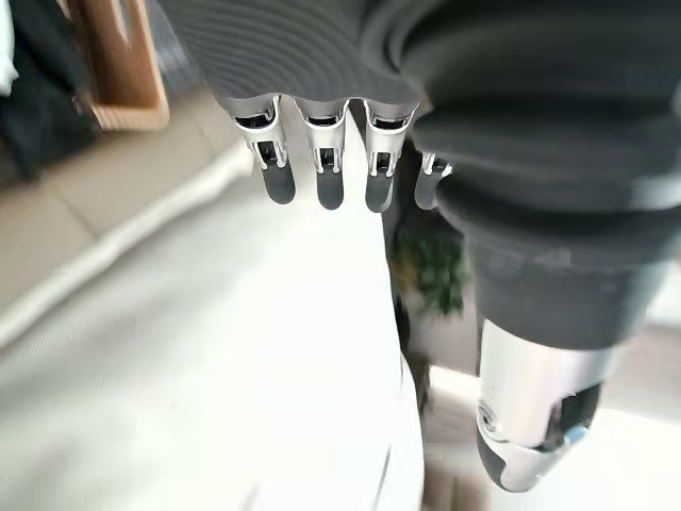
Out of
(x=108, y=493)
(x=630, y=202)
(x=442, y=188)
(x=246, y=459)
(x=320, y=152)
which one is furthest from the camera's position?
(x=246, y=459)

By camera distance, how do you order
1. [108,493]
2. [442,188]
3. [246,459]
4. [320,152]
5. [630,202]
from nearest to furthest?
1. [630,202]
2. [442,188]
3. [320,152]
4. [108,493]
5. [246,459]

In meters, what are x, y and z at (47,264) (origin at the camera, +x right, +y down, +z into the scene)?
(-0.323, -0.012, 0.353)

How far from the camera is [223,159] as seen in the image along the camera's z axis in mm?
552

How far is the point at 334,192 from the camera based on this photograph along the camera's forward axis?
0.174 m

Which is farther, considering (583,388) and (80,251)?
(80,251)

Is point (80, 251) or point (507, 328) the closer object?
point (507, 328)

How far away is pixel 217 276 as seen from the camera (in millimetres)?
387

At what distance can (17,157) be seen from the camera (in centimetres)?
32.5

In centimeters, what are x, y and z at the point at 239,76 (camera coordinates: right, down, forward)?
(-2.8, -4.9, 8.3)

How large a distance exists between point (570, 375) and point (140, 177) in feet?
1.696

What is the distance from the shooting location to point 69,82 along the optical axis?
382mm

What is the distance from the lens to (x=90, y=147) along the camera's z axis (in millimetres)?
402

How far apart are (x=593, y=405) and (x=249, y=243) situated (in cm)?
41.0

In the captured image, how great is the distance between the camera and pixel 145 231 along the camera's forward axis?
0.422m

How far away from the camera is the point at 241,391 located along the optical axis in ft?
1.214

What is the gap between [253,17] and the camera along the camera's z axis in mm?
66

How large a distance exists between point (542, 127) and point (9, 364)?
1.343 ft

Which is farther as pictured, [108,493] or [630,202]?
[108,493]

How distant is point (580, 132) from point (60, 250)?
0.473m

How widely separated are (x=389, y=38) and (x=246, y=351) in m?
0.367

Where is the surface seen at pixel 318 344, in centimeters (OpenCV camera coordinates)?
(-4.9, 10.2, 49.8)

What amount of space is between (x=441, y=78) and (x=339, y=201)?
0.125 meters
